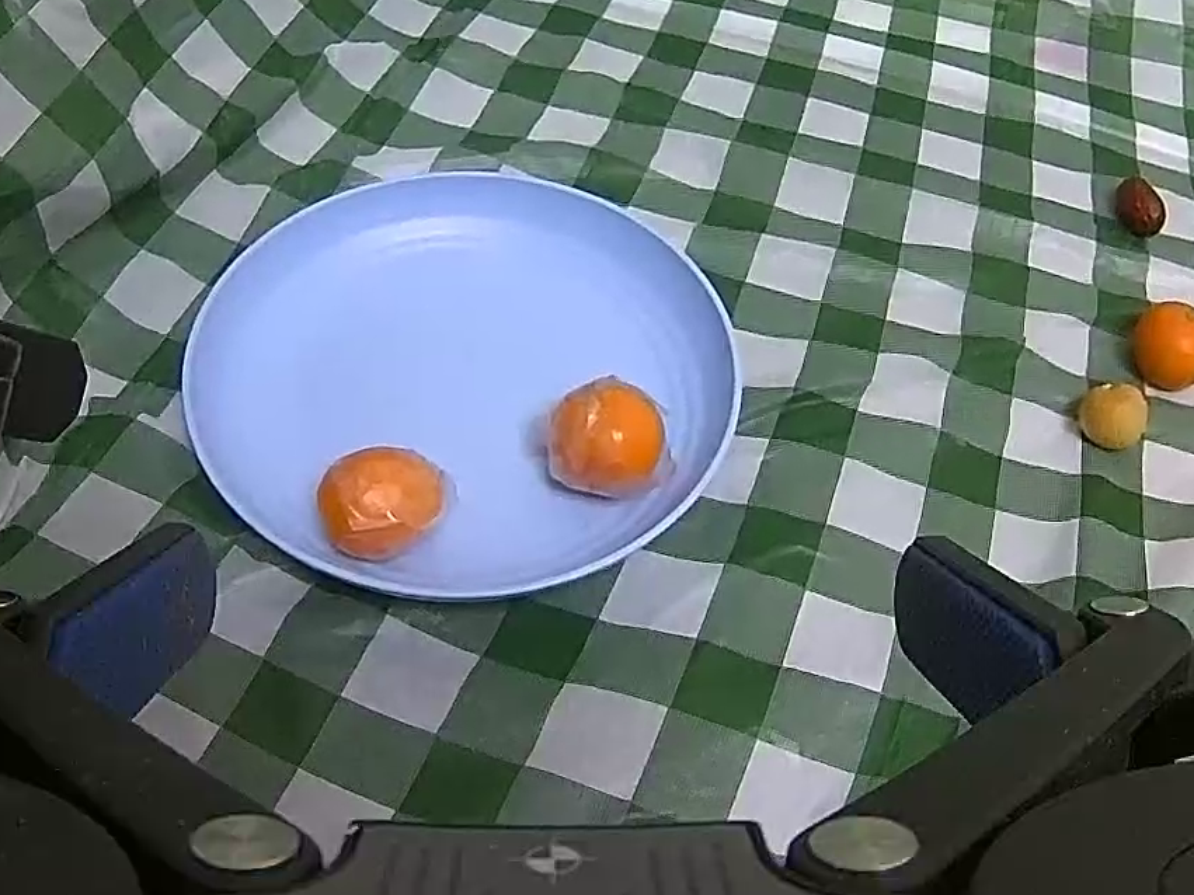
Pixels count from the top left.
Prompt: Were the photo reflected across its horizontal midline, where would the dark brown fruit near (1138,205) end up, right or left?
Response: right

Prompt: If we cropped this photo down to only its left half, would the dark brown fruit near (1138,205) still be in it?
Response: no

